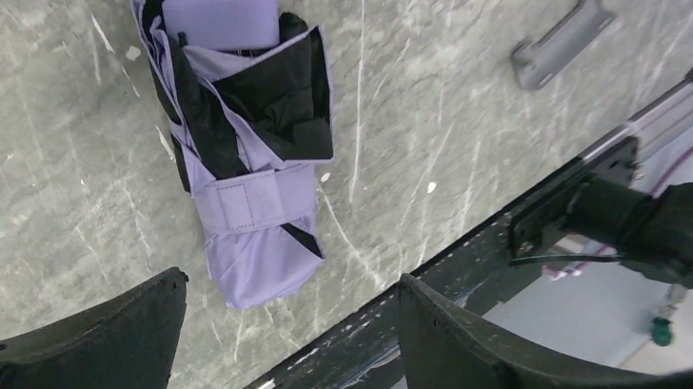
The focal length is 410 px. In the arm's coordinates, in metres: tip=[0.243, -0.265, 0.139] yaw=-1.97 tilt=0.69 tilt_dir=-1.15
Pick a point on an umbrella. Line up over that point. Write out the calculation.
Umbrella: pixel (245, 97)
Going straight down, the gripper lands at: (220, 210)
Gap right in the picture ≈ 0.015 m
Gap up in the picture ≈ 0.056 m
Picture right, in the arm's axes = (cos(yaw), sin(yaw)) = (cos(-1.97), sin(-1.97)) = (-0.389, -0.921)
Picture up, in the arm's axes = (-sin(yaw), cos(yaw)) = (0.921, -0.389)
Move = gap right × picture right + gap up × picture up = 0.015 × (-0.389, -0.921) + 0.056 × (0.921, -0.389) = (0.046, -0.036) m
New position = tip + move = (0.243, -0.265) + (0.046, -0.036) = (0.289, -0.301) m
Distance to move = √(0.046² + (-0.036)²) = 0.058 m
Lined up before the move (within 0.02 m)? 0.058 ≥ 0.02, so no
